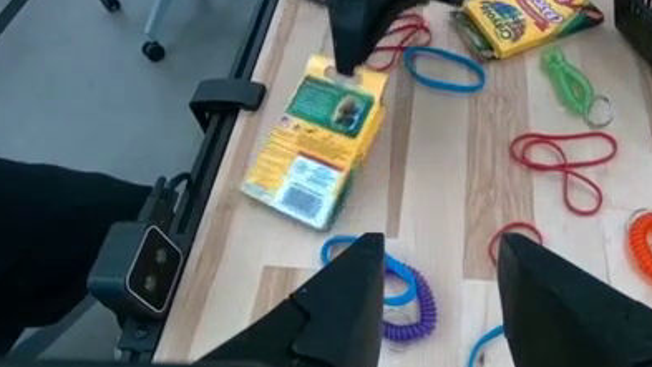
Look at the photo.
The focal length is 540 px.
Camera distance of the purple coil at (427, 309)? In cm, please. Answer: 32.6 cm
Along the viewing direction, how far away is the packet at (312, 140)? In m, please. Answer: 0.383 m
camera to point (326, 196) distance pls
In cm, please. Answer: 36.8 cm
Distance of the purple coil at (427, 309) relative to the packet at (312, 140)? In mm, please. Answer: 140 mm
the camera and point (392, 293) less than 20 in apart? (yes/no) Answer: Yes
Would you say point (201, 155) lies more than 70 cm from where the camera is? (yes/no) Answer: No
